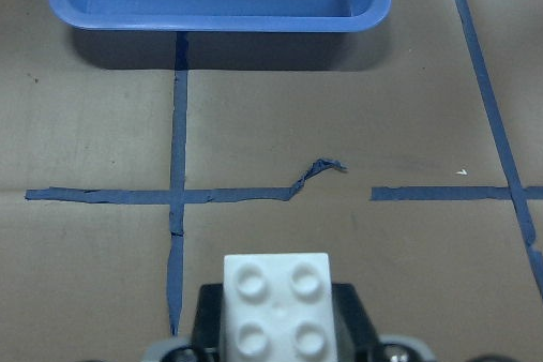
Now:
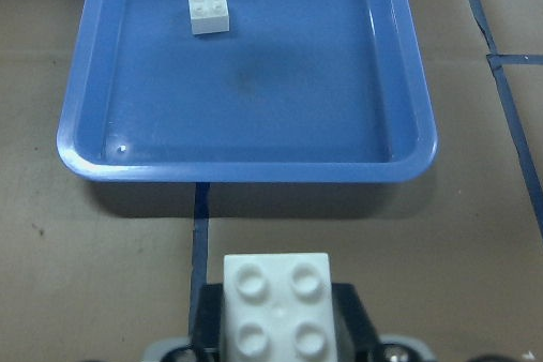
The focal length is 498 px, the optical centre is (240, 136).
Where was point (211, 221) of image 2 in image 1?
[190, 72]
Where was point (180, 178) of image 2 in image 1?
[162, 26]
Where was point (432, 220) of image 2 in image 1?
[384, 72]
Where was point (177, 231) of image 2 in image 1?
[159, 80]
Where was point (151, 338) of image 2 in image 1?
[138, 162]
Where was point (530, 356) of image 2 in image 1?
[463, 172]
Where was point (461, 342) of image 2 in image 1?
[405, 163]
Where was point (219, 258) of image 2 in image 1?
[197, 101]
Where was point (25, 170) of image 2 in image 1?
[18, 30]
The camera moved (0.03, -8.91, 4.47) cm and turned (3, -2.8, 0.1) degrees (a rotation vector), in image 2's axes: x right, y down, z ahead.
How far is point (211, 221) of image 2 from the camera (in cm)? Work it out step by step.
Match in image 1: (190, 72)
Lens distortion: small
Without the rotation = (190, 72) rotated by (-3, 2.8, -0.1) degrees = (215, 99)
Shift in y = 99 - 221 = -122 px
Pixels from centre = 99 - 136 = -37 px
Depth = (focal length * move down - pixels from centre * move ahead) / shift = (498 * (-8.91) - (-37) * 4.47) / (-122) = (-4437.18 - (-165.39)) / (-122) = -4271.79 / (-122) = 35.0 cm
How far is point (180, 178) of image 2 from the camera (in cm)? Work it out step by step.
Match in image 1: (162, 26)
Lens distortion: small
Without the rotation = (162, 26) rotated by (-3, 2.8, -0.1) degrees = (187, 54)
Shift in y = 54 - 178 = -124 px
Pixels from centre = 54 - 136 = -82 px
Depth = (focal length * move down - pixels from centre * move ahead) / shift = (498 * (-8.91) - (-82) * 4.47) / (-124) = (-4437.18 - (-366.54)) / (-124) = -4070.64 / (-124) = 32.8 cm
